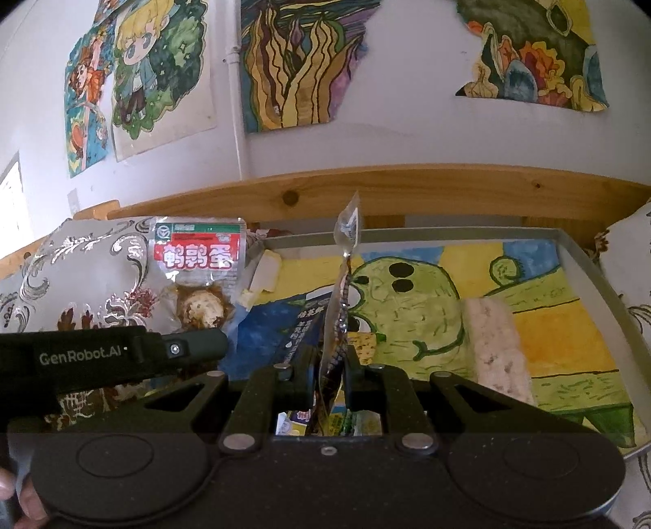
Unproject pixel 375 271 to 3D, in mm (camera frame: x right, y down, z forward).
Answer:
(47, -10, 309)

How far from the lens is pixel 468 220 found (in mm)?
303

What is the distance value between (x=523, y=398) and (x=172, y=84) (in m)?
0.592

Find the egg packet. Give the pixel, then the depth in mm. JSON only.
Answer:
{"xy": [197, 268], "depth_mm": 186}

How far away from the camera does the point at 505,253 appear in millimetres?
282

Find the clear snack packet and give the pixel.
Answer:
(339, 309)

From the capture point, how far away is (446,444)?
0.053m

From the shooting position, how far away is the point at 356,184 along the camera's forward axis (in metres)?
0.324

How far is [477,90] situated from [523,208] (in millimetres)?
163

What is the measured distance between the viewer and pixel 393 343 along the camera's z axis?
231 mm

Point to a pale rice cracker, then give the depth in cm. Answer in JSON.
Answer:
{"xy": [494, 345], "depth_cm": 17.2}

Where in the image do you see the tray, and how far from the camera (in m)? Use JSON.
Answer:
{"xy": [589, 265], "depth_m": 0.207}

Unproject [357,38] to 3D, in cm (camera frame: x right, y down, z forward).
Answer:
(3.7, -31.3, 30.1)

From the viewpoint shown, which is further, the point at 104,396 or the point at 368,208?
the point at 368,208

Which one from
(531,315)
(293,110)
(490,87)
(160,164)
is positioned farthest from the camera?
(160,164)

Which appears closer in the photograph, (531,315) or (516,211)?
(531,315)

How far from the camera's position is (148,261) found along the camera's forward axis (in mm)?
271

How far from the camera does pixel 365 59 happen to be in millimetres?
313

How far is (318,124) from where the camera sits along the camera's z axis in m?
0.366

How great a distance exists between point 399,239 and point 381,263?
0.117 ft

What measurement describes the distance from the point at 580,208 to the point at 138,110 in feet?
2.271
